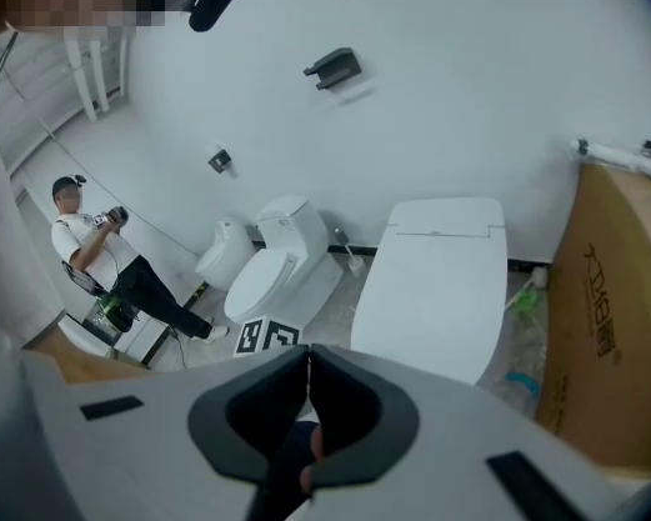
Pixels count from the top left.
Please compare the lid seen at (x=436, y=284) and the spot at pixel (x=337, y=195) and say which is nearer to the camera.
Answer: Of the lid seen at (x=436, y=284) and the spot at pixel (x=337, y=195), the lower depth value goes to the lid seen at (x=436, y=284).
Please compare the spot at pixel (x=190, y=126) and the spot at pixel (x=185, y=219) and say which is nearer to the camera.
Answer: Of the spot at pixel (x=190, y=126) and the spot at pixel (x=185, y=219), the lower depth value goes to the spot at pixel (x=190, y=126).
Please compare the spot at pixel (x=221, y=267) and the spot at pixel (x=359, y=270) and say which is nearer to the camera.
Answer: Of the spot at pixel (x=221, y=267) and the spot at pixel (x=359, y=270), the lower depth value goes to the spot at pixel (x=359, y=270).
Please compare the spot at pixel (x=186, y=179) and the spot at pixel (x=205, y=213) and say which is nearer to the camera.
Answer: Of the spot at pixel (x=186, y=179) and the spot at pixel (x=205, y=213), the lower depth value goes to the spot at pixel (x=186, y=179).
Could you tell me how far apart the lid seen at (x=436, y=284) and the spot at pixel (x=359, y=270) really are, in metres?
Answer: distance from the lid seen at (x=436, y=284) to the spot at pixel (x=359, y=270) is roughly 0.76 m
